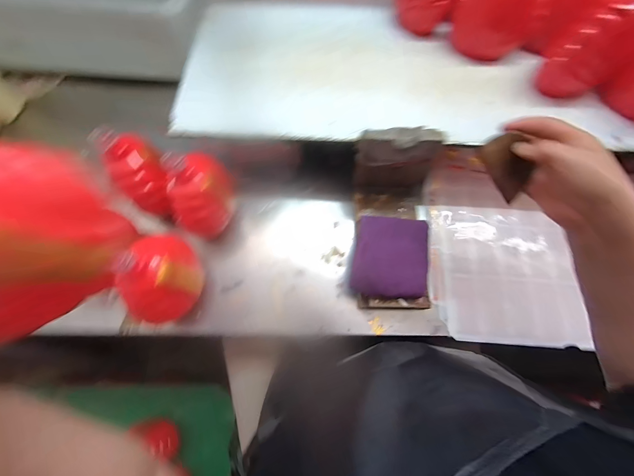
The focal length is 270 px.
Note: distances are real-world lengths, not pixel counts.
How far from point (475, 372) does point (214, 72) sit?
610 millimetres

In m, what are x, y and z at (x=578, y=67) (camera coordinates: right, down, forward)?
(0.408, -0.266, 0.420)

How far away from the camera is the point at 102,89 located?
0.69 meters

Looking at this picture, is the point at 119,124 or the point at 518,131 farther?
the point at 119,124

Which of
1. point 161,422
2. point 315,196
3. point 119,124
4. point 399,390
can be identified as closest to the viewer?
point 399,390

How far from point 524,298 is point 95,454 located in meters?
0.61

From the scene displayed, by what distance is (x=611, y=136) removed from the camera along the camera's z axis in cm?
45.8

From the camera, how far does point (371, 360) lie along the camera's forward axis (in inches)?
12.71

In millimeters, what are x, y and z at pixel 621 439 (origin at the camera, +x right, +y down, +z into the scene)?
(232, 153, 205)

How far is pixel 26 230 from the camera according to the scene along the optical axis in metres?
0.17

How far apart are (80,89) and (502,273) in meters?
1.03

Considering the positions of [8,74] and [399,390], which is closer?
[399,390]

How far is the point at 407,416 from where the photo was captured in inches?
9.90

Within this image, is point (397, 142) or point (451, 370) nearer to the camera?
point (451, 370)

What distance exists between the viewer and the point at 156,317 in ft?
1.29

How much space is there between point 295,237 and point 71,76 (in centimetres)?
67.7

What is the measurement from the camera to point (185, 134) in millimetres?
435

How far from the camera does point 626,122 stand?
45.7 cm

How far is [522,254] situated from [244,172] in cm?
53.8

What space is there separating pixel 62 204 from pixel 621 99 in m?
0.80

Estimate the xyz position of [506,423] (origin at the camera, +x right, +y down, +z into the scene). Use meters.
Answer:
(0.161, 0.158, 0.229)

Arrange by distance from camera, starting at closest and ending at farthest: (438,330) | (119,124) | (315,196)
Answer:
1. (438,330)
2. (315,196)
3. (119,124)

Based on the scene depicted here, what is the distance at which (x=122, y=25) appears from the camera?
0.67 metres
